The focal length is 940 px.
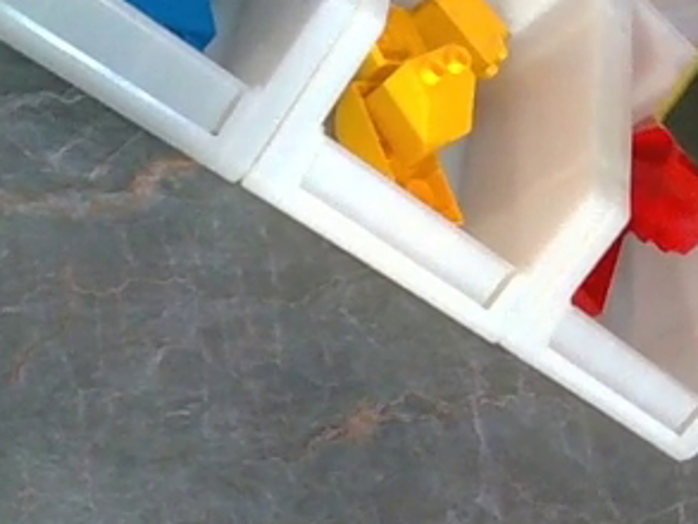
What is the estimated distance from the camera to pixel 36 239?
0.950 ft

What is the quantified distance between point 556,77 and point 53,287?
232 millimetres

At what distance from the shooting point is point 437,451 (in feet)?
1.168

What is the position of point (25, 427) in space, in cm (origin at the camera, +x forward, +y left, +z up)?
(26.2, 9.1, -4.7)

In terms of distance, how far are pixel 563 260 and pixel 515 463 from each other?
9.1 centimetres

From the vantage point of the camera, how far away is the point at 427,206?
0.337 m

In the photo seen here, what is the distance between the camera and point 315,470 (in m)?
0.318

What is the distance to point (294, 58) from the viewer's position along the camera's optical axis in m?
0.297

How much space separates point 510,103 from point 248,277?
0.524 ft

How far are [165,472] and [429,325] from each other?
0.138 metres

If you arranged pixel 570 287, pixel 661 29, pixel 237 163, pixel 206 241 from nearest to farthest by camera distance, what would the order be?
1. pixel 237 163
2. pixel 206 241
3. pixel 570 287
4. pixel 661 29

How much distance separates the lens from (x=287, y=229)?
1.165 ft

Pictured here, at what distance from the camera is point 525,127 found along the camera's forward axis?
0.404 meters

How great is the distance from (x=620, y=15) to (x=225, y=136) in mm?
205

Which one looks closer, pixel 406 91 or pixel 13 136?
pixel 13 136

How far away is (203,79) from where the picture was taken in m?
0.297

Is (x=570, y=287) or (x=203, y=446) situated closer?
(x=203, y=446)

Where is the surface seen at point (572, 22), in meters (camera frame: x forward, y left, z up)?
(0.421, -0.098, 0.104)

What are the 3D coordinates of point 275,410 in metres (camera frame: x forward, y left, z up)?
(0.318, 0.025, -0.051)

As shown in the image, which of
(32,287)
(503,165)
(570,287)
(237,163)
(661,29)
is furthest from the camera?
(661,29)

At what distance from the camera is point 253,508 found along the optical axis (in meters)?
0.296

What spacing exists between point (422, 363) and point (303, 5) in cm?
14.3

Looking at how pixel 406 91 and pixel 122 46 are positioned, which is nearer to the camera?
pixel 122 46
